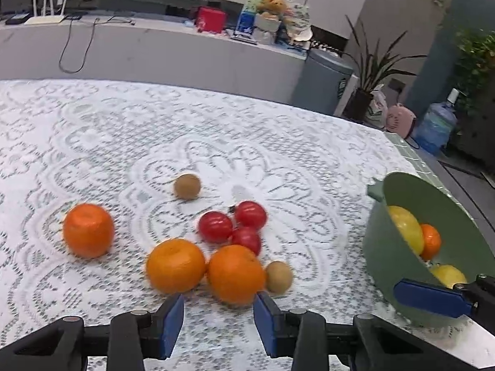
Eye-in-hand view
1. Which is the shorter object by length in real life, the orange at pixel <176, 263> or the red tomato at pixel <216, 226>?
The red tomato
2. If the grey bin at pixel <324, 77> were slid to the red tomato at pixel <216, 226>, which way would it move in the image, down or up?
Down
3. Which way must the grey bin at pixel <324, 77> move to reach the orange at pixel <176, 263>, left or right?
Left
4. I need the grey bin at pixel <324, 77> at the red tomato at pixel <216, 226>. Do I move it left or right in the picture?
Left
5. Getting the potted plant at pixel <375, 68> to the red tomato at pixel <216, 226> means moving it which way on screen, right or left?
Left
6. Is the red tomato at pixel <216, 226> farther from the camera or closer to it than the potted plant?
Closer
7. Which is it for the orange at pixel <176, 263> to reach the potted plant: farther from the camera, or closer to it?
Farther
